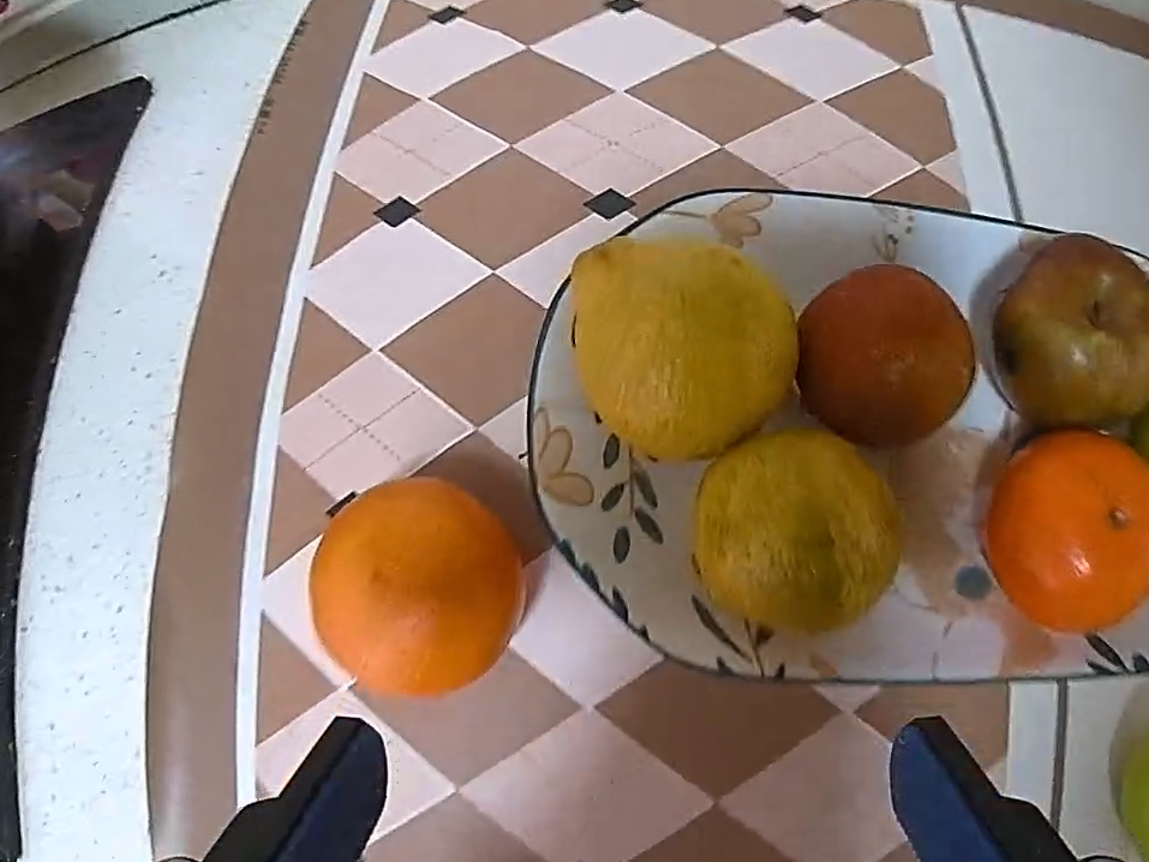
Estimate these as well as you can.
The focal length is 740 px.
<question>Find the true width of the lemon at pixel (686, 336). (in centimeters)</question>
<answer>roughly 5.8 cm</answer>
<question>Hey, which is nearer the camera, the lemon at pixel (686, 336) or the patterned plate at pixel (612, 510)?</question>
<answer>I'd say the lemon.</answer>
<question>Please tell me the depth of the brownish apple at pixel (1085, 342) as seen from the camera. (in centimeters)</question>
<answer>Around 18.2 cm.</answer>
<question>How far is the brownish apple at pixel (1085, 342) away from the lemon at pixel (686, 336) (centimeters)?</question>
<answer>Roughly 12.0 cm in a straight line.</answer>
